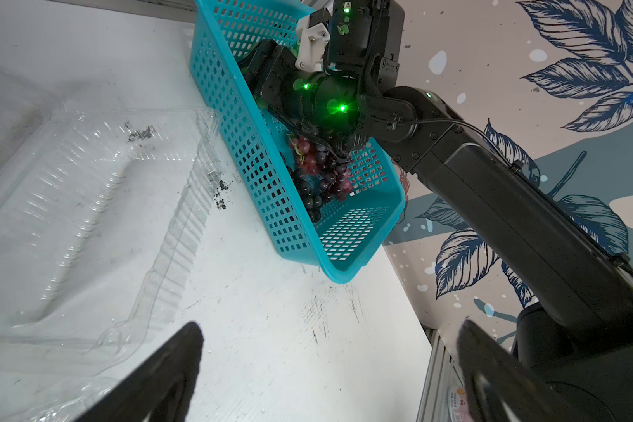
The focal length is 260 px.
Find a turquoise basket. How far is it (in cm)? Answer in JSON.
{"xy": [245, 13], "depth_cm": 34.5}
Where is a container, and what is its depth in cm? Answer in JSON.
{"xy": [85, 196], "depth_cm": 22.7}
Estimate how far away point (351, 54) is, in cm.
25.1
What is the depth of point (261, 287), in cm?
32.4
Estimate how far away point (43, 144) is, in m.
0.218
